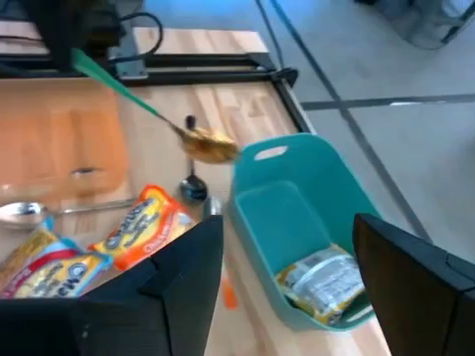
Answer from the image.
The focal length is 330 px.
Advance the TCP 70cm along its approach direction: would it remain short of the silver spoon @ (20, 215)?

no

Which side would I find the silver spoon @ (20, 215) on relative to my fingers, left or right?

left

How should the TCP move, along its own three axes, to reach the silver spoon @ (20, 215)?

left 32.8cm, down 13.8cm, forward 27.5cm

